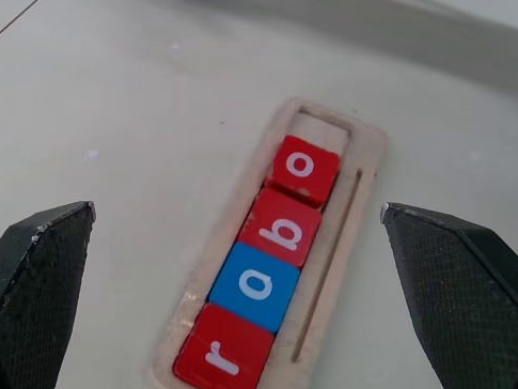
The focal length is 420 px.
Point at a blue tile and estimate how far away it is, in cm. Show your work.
Position in the image: (254, 286)
Edge pixels: (222, 268), (289, 302)
Apparent size = sqrt((289 - 222)^2 + (302 - 268)^2) = 75 px
Physical size ≈ 3.0 cm
Distance from the camera = focal length * physical size / apparent size = 420 * 3.0 / 75 = 16.8 cm
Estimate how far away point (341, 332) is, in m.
0.175
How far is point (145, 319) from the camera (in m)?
0.171
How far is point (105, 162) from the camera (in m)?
0.206
